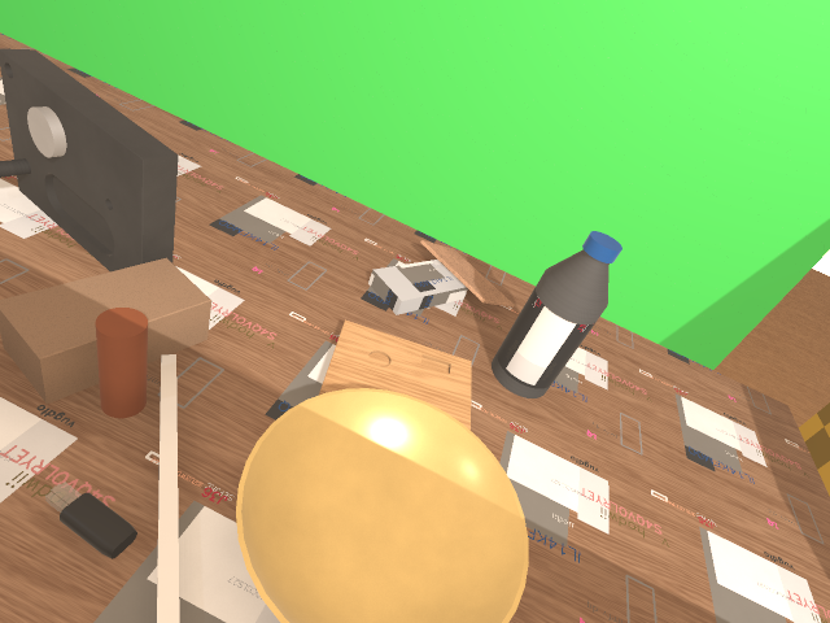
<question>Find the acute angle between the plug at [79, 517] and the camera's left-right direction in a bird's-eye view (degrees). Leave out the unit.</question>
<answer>26</answer>
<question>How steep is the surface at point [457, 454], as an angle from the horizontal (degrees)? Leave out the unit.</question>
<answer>51</answer>
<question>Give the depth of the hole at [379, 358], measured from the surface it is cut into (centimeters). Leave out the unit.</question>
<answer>0.3</answer>
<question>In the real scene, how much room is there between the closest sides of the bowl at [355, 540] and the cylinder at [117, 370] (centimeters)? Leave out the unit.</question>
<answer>9.2</answer>
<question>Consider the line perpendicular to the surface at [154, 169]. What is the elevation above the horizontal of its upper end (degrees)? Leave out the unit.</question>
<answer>0</answer>
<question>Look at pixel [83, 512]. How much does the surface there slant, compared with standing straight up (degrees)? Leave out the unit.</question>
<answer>89</answer>
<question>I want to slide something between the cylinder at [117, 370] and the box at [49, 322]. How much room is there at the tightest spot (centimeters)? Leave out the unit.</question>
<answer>1.0</answer>
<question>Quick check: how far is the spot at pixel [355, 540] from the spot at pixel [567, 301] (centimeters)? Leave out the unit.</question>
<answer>25.7</answer>
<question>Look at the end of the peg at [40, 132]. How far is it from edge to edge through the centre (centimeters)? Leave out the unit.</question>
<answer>3.9</answer>
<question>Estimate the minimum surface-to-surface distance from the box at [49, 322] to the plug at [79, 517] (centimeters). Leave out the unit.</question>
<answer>6.9</answer>
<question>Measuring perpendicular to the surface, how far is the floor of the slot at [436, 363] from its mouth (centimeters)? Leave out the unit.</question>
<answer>0.4</answer>
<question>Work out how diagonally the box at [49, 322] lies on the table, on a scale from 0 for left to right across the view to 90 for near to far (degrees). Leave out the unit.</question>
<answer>51</answer>
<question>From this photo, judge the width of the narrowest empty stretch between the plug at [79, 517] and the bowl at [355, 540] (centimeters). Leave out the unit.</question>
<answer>6.1</answer>
